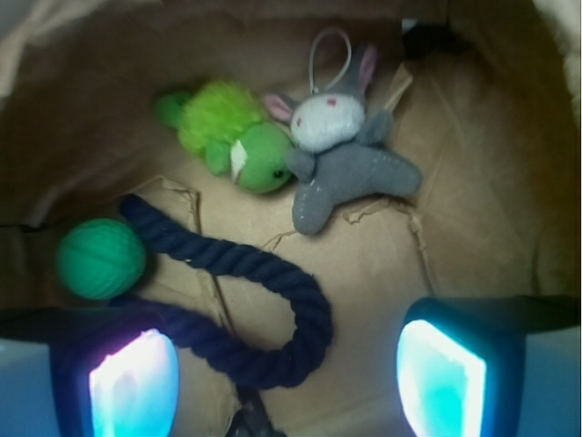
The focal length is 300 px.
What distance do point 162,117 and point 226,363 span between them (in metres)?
0.123

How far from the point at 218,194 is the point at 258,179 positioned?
0.038m

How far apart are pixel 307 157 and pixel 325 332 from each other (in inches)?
3.16

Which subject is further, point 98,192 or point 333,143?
point 98,192

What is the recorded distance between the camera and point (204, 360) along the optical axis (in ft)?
0.505

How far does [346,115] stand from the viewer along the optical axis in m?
0.124

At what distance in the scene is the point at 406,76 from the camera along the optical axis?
0.450 ft

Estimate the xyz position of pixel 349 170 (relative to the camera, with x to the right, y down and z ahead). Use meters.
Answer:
(0.032, -0.023, 0.133)

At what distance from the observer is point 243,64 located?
155 mm

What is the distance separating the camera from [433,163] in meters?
0.156

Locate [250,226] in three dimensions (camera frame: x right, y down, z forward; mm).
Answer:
(-14, 2, 164)

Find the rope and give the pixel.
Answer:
(312, 312)

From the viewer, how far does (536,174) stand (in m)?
0.141

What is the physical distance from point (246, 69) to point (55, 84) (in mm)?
91

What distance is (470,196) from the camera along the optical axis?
154 mm

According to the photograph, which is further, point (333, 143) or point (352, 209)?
point (352, 209)

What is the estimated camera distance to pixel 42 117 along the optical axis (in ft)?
0.355
